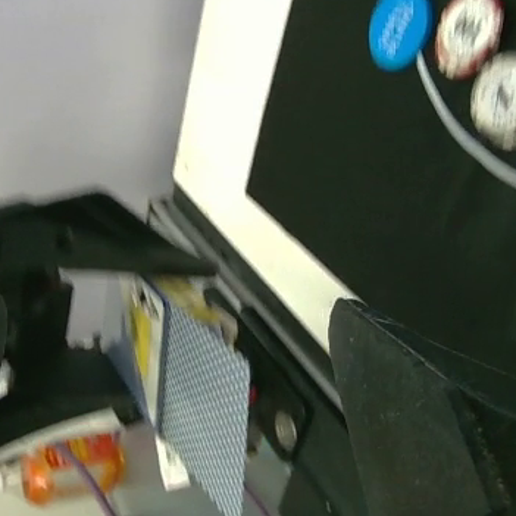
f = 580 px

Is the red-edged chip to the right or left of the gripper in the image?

Right

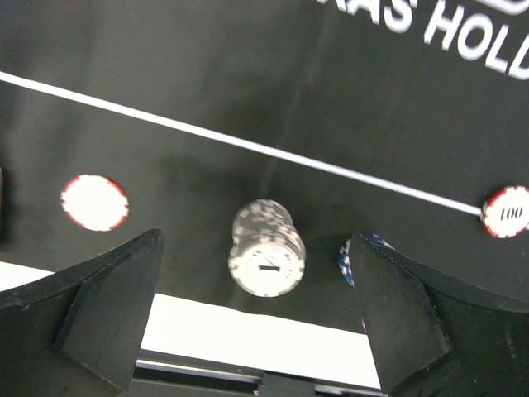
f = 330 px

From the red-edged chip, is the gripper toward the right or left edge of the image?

Right

